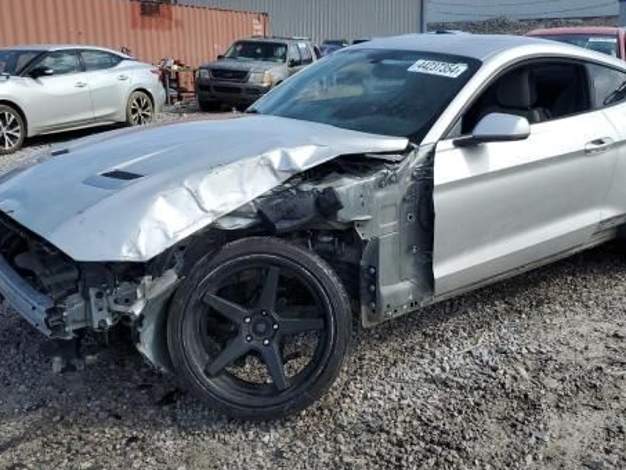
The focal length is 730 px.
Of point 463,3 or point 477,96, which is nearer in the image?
point 477,96

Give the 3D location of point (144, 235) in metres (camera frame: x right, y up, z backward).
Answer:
(-0.63, 0.00, -2.77)

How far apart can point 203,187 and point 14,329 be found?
1.78 m

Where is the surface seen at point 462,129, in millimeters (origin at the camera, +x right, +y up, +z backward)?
(767, 543, -3683)

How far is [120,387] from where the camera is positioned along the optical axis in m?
3.48

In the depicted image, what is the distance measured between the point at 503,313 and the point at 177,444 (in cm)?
209

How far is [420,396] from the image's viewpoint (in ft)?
11.0

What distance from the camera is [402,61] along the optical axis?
13.6 ft

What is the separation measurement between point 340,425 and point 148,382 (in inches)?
38.5

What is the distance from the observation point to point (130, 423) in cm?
317

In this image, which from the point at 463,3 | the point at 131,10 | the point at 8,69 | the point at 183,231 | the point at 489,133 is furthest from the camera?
the point at 463,3

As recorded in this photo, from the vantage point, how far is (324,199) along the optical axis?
3124 millimetres

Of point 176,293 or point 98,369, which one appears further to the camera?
point 98,369

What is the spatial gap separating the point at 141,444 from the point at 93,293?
0.68 m

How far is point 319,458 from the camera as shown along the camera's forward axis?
2.91 meters

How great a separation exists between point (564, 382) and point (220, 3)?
42939 millimetres

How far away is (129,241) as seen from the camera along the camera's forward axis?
274 centimetres

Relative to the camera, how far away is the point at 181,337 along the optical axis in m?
3.00

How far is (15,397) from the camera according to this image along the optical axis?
343cm

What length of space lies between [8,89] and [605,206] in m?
8.39

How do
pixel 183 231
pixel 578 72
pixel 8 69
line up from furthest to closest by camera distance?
pixel 8 69
pixel 578 72
pixel 183 231

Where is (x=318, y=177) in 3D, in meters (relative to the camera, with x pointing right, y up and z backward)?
(0.03, 0.26, -3.33)

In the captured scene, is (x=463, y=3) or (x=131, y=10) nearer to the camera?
(x=131, y=10)
